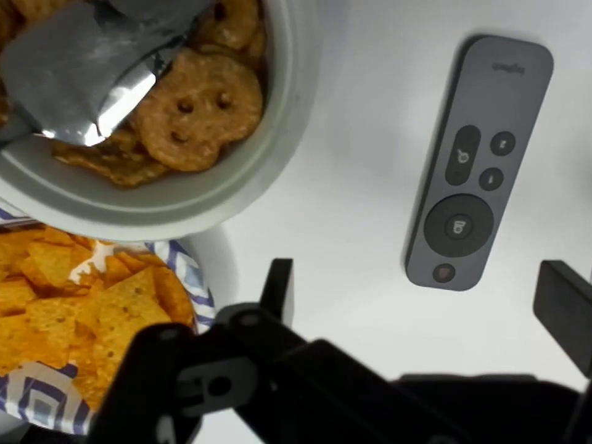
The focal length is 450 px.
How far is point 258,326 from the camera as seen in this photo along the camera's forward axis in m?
0.113

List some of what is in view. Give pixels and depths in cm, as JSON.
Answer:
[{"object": "remote", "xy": [478, 166], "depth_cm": 23.7}]

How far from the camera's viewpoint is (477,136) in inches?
9.06

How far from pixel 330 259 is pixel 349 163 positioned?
6.0 centimetres

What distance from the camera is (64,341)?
273mm

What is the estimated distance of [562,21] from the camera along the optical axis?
0.212 metres

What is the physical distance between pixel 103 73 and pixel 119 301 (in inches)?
4.79

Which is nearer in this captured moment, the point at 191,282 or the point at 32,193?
the point at 32,193

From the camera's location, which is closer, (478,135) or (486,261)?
(478,135)

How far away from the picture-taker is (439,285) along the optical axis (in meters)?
0.268

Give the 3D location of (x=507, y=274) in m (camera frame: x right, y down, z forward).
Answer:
(0.129, 0.032, 0.268)

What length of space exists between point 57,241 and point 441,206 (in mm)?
208

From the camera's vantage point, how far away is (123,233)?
19.6 centimetres

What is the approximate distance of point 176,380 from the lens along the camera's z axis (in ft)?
0.314

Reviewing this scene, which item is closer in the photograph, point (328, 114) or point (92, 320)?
point (328, 114)

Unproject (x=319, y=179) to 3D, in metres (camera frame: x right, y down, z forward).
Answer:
(0.013, -0.023, 0.246)

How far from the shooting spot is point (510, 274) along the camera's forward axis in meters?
0.268

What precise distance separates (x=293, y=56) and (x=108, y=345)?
0.190 metres
